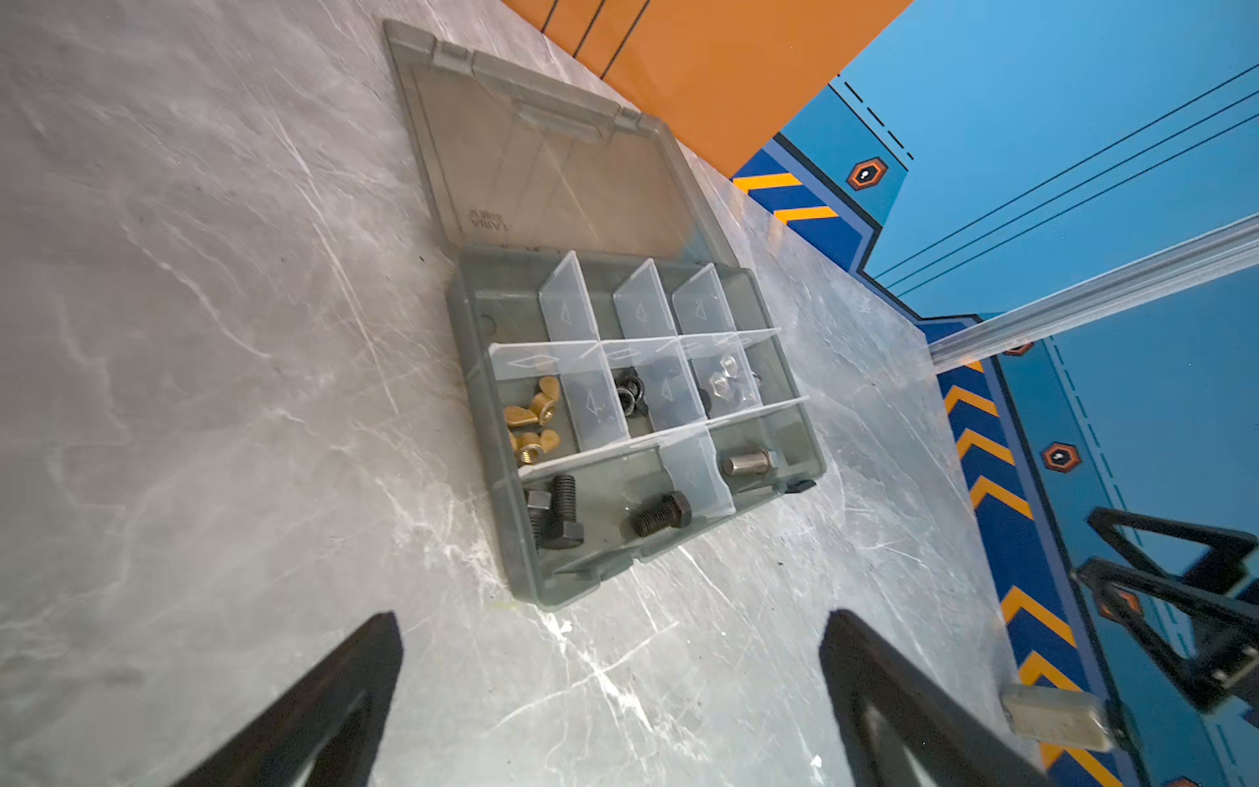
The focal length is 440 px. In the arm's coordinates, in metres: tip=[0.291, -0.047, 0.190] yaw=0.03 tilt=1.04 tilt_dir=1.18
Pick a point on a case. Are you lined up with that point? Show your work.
Case: at (526, 565)
Going straight down, the gripper lands at: (411, 624)
Error right in the picture ~ 0.040 m
Error up in the picture ~ 0.024 m
Picture right, in the arm's axes = (cos(yaw), sin(yaw)) = (cos(0.03), sin(0.03)) = (1.000, 0.030)
Picture up, in the arm's axes = (-sin(yaw), cos(yaw)) = (-0.030, 1.000)
Move = error right * picture right + error up * picture up = 0.040 * (1.000, 0.030) + 0.024 * (-0.030, 1.000) = (0.039, 0.025) m
Target = tip + move = (0.291, -0.047) + (0.039, 0.025) = (0.330, -0.022) m
Distance to move = sqrt(0.039**2 + 0.025**2) = 0.046 m
Lined up (within 0.02 m)? 0.046 >= 0.02, so no
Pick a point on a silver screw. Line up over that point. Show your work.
Silver screw: at (749, 464)
Going straight down, the gripper lands at: (411, 624)
Error right in the picture ~ 0.272 m
Error up in the picture ~ 0.118 m
Picture right, in the arm's axes = (cos(yaw), sin(yaw)) = (cos(0.03), sin(0.03)) = (1.000, 0.030)
Picture up, in the arm's axes = (-sin(yaw), cos(yaw)) = (-0.030, 1.000)
Move = error right * picture right + error up * picture up = 0.272 * (1.000, 0.030) + 0.118 * (-0.030, 1.000) = (0.268, 0.126) m
Target = tip + move = (0.291, -0.047) + (0.268, 0.126) = (0.559, 0.079) m
Distance to move = sqrt(0.268**2 + 0.126**2) = 0.296 m
Lined up already (within 0.02 m)? 0.296 >= 0.02, so no
